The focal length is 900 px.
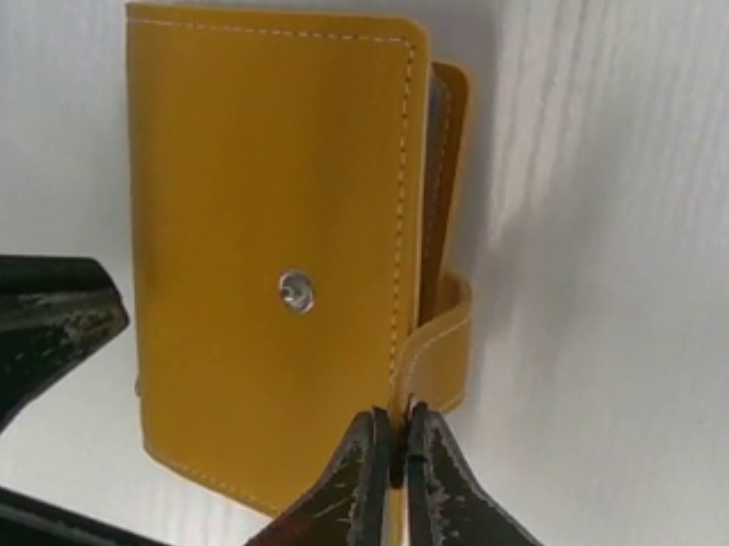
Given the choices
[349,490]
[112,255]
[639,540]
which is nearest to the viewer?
[349,490]

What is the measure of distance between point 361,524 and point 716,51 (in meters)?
0.115

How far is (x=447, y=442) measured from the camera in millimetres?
124

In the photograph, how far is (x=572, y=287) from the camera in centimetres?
18.5

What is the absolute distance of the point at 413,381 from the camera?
0.168 meters

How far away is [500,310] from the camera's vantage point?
0.629ft

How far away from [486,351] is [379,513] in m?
0.099

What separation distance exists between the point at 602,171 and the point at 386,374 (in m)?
0.059

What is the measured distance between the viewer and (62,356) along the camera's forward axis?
18.7 cm

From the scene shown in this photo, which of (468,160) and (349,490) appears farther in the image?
(468,160)

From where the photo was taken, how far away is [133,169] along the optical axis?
0.198 metres

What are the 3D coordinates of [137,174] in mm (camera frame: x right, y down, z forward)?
(-48, -21, 196)

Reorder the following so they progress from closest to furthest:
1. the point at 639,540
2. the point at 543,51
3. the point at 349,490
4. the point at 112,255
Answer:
1. the point at 349,490
2. the point at 543,51
3. the point at 639,540
4. the point at 112,255

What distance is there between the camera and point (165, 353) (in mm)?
204

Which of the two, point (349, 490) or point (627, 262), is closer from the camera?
point (349, 490)

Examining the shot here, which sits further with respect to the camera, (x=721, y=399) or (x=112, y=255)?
(x=112, y=255)

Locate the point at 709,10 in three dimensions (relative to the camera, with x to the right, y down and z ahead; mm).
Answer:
(63, -48, 160)

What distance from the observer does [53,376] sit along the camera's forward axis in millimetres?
190

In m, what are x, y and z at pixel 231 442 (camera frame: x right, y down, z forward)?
(-0.029, 0.038, 0.199)

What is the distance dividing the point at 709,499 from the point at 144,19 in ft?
0.511

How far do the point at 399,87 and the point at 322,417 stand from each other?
0.225ft

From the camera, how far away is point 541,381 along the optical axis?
0.193m

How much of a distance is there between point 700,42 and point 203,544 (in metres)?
0.178
